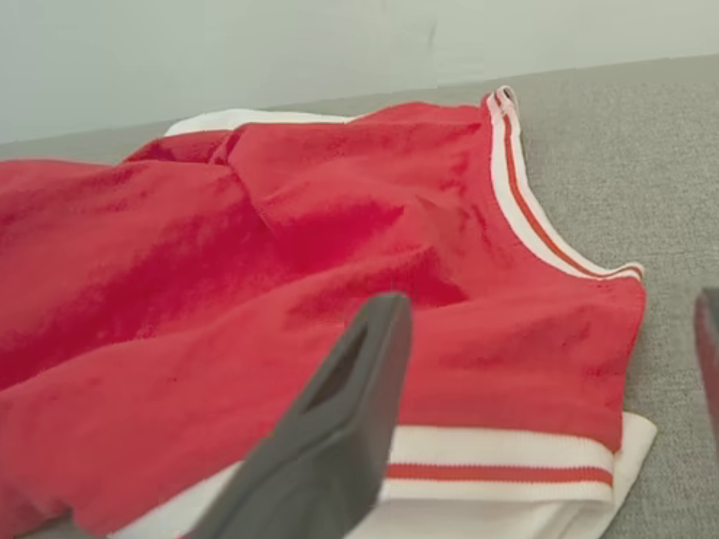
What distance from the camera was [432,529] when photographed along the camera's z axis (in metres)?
0.169

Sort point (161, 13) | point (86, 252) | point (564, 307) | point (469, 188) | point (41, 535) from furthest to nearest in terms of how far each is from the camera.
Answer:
point (161, 13), point (469, 188), point (86, 252), point (41, 535), point (564, 307)

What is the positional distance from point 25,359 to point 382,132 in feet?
0.518

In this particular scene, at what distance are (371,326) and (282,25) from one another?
609 mm

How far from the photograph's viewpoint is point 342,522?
8.9 centimetres

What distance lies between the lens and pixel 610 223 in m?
0.266

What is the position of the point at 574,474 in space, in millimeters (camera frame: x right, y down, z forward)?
(51, 50, 165)

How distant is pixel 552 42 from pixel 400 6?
0.439ft

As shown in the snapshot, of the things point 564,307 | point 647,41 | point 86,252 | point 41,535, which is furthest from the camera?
point 647,41

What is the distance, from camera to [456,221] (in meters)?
0.275

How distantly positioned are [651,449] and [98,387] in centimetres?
15.0

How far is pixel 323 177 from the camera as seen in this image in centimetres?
29.0

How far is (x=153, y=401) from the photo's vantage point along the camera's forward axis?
20.7 centimetres

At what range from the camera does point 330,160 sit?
311 mm

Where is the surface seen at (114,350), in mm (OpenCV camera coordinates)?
(-64, 23, 223)

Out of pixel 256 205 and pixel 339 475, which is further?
pixel 256 205

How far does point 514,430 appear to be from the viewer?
0.566 feet

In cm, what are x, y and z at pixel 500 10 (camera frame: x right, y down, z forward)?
(12.0, -22.3, 60.8)

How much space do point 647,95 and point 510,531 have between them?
11.23 inches

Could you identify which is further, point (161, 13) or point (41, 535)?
point (161, 13)

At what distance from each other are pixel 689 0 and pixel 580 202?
0.384 meters

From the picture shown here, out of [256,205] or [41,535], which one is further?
[256,205]

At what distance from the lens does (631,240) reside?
254 mm
